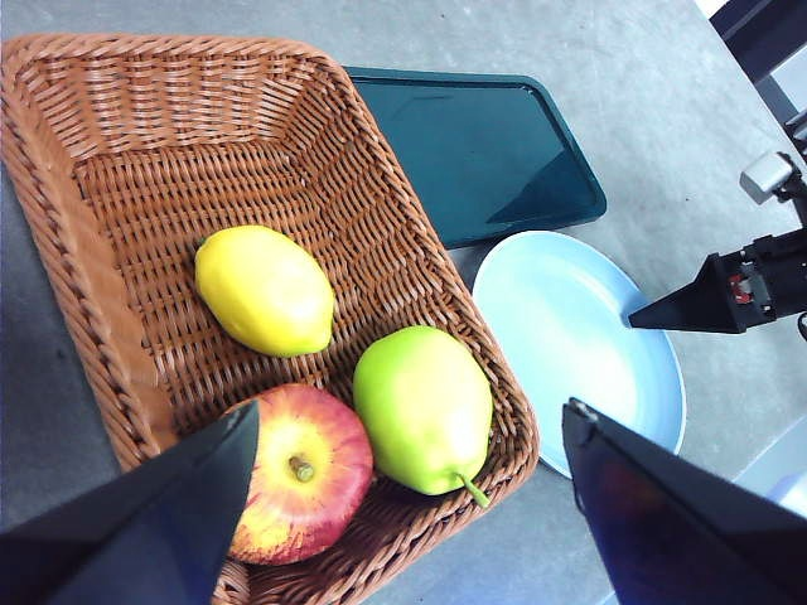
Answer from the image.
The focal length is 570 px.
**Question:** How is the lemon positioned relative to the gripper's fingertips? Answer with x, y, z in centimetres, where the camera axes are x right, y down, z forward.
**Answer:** (-7.1, -3.6, 15.0)

